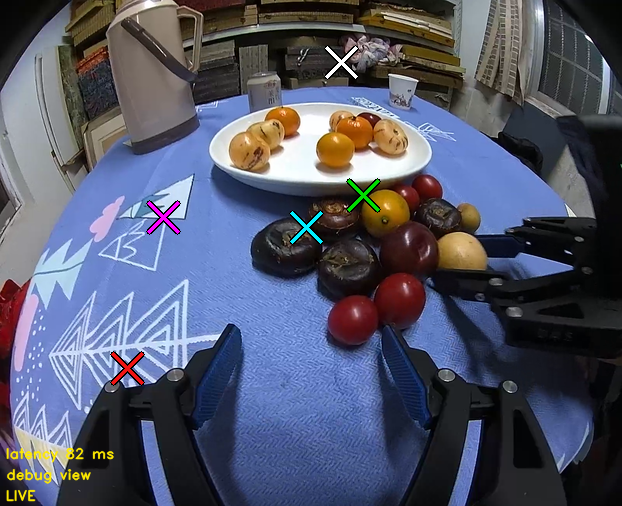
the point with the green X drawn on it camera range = 0.21 metres
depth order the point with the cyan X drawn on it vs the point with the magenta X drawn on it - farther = the point with the magenta X drawn on it
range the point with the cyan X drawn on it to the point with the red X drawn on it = 0.16 metres
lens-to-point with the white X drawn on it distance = 1.02 metres
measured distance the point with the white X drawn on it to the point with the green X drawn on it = 1.40 metres
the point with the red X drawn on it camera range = 0.11 metres
